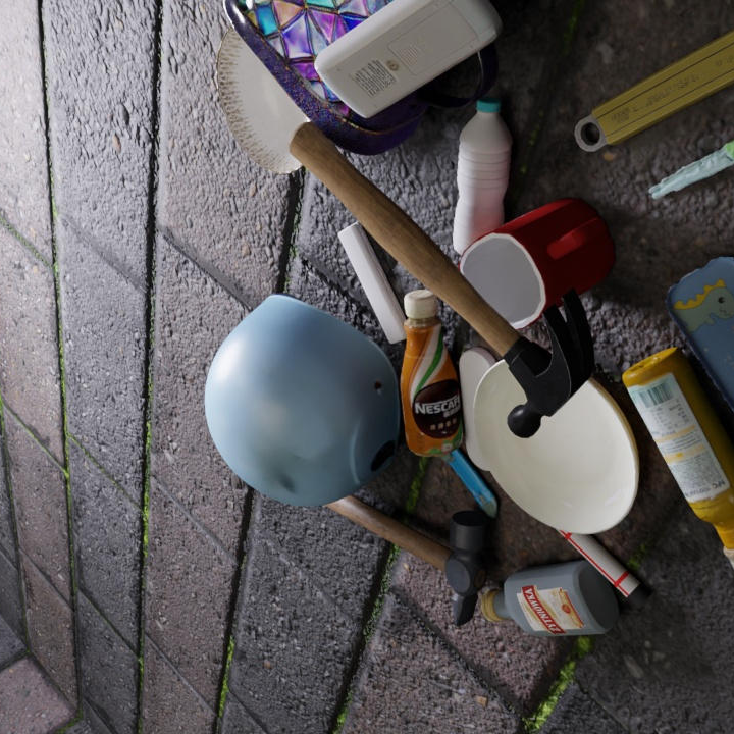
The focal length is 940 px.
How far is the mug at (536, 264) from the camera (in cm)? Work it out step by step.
Endpoints: (480, 295), (604, 222)
True size: about 11.5 cm
Size in pixels = sqrt((604 - 480)^2 + (295 - 222)^2) = 144 px
Depth = focal length * true size / size in pixels = 940 * 11.5 / 144 = 75.1 cm
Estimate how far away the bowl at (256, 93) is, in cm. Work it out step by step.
Endpoints: (216, 60), (301, 165)
True size: about 13.1 cm
Size in pixels = sqrt((301 - 216)^2 + (165 - 60)^2) = 135 px
Depth = focal length * true size / size in pixels = 940 * 13.1 / 135 = 91.2 cm
